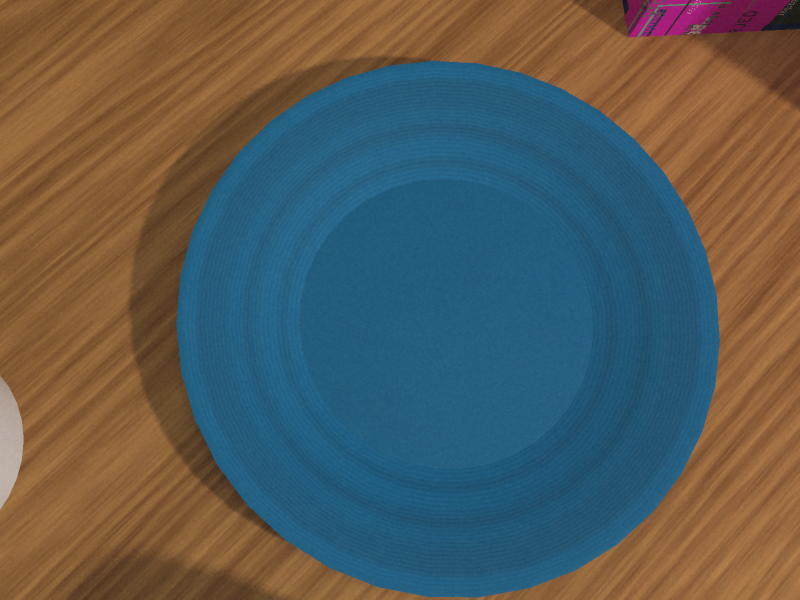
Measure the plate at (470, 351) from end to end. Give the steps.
Actual size: about 21.8 cm
Endpoints: (255, 136), (640, 521)
Apparent size = sqrt((640 - 255)^2 + (521 - 136)^2) = 544 px
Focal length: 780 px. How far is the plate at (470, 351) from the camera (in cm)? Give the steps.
Distance from the camera = focal length * actual size / apparent size = 780 * 21.8 / 544 = 31.3 cm
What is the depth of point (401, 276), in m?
0.334
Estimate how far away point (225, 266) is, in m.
0.317
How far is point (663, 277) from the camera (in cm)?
33.0
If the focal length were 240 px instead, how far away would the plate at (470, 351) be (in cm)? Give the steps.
Distance from the camera = focal length * actual size / apparent size = 240 * 21.8 / 544 = 9.6 cm
